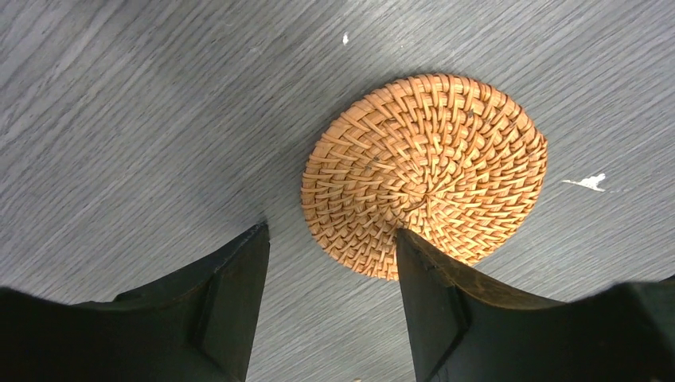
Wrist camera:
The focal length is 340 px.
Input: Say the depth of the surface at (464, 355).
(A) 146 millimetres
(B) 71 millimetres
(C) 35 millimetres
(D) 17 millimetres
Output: B
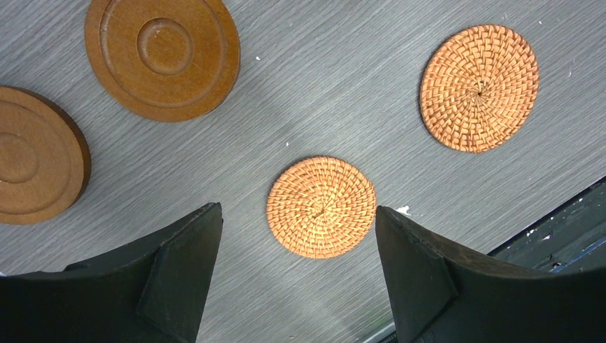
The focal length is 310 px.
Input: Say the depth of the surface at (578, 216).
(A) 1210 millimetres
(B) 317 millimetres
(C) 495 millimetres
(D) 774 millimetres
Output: B
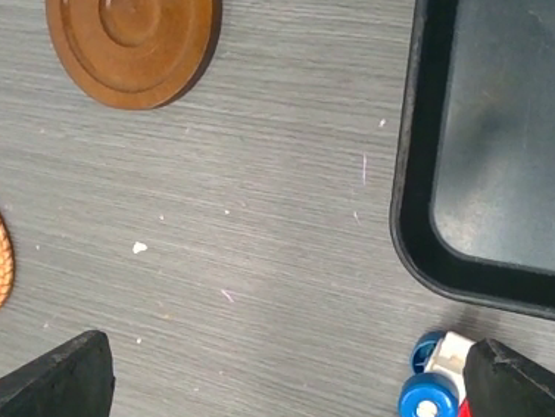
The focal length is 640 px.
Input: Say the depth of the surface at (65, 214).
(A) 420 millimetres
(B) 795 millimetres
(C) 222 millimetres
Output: A
